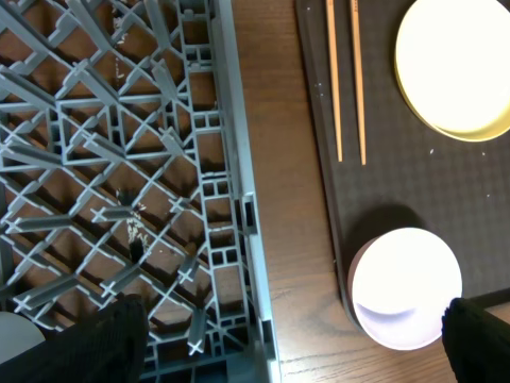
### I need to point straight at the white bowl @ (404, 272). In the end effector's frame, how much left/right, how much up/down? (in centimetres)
It's 11.9 centimetres right and 17.7 centimetres down in the gripper's frame.

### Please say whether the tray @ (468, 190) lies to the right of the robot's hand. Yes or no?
Yes.

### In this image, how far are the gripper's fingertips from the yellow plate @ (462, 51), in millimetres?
It measures 433 millimetres.

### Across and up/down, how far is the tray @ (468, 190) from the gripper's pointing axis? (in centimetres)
To center the tray @ (468, 190) on the tool axis, the gripper moves 20.6 centimetres right and 10.9 centimetres down.

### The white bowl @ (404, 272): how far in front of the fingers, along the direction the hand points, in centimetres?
23.4 centimetres ahead.

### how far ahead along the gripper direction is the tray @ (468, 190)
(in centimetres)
Around 30.2 centimetres forward.

